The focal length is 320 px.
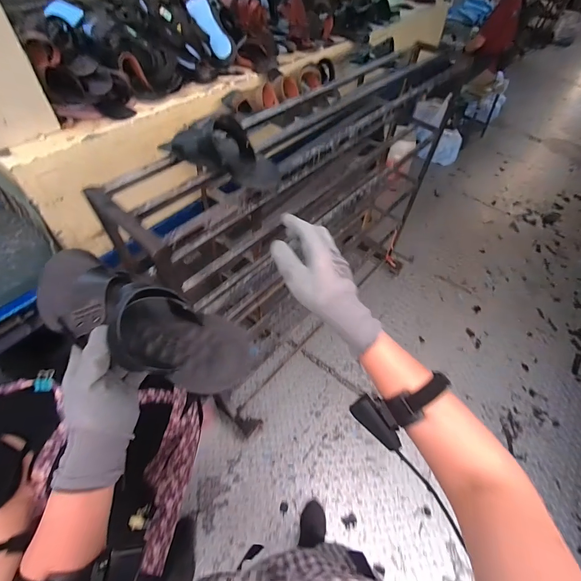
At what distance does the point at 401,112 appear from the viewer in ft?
7.751

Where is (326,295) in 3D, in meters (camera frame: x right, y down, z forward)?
(0.044, 0.006, 0.390)

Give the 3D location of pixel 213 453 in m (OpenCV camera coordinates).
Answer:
(-0.336, 0.706, 1.378)

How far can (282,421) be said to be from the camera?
1.487 meters

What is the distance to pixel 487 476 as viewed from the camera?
0.313 meters

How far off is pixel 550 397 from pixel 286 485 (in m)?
1.424

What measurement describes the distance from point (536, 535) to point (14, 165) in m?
1.122

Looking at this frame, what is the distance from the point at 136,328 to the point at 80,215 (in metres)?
0.735

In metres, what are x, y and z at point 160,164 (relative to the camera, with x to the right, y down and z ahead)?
(-0.260, -0.252, 0.635)

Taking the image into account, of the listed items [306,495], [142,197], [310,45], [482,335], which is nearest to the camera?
[142,197]

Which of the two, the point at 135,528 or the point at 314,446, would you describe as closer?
the point at 135,528

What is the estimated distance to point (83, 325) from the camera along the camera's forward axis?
1.216ft

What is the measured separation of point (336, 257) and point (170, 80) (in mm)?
957

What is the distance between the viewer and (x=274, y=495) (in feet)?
4.306

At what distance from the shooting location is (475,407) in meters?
1.609

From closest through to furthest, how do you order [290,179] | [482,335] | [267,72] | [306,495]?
[290,179] < [267,72] < [306,495] < [482,335]

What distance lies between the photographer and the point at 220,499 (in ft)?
4.243

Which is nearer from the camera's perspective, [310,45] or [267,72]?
[267,72]

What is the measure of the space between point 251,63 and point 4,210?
1033mm

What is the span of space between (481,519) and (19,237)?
1.479 metres

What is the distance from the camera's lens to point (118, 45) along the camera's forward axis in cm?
102.2

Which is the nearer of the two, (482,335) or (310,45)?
(310,45)

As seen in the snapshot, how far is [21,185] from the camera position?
786 millimetres
